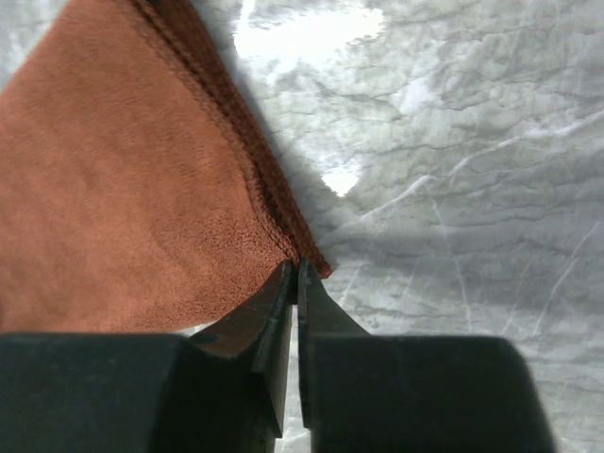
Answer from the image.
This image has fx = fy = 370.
* **the rust-brown towel at (149, 212) approach depth from fingertips:** 0.044 metres.
* **the rust-brown towel at (149, 212) left-right offset from the jaws:** 0.077 metres to the left.
